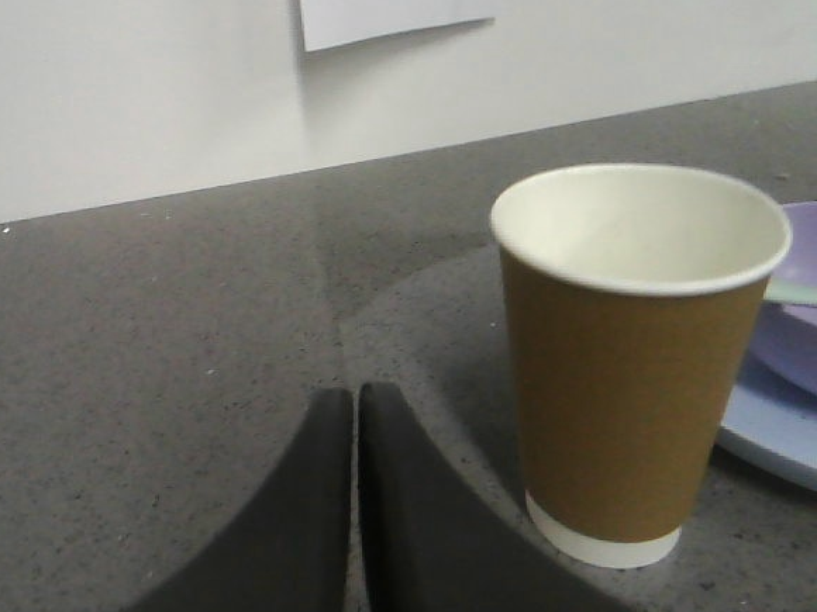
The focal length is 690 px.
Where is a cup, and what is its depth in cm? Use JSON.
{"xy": [637, 358], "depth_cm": 19.9}
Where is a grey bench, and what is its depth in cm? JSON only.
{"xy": [128, 373], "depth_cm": 38.2}
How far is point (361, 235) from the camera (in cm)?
51.1
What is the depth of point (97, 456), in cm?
32.6
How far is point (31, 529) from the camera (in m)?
0.291
